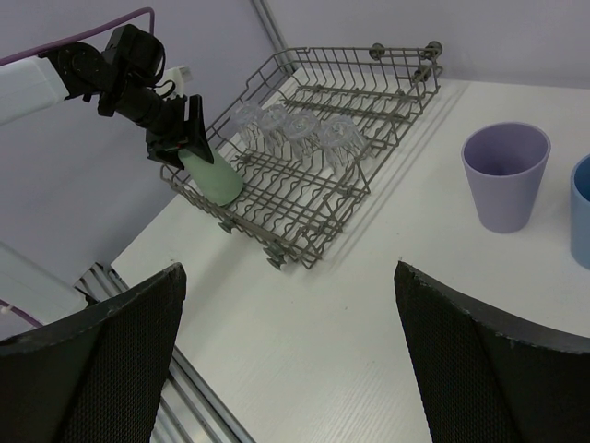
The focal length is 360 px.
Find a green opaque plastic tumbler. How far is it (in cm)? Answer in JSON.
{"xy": [219, 184], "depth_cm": 70.6}
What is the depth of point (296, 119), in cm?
66.9
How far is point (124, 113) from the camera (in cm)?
51.1
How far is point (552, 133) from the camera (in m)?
0.53
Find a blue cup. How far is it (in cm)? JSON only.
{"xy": [581, 175], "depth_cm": 35.8}
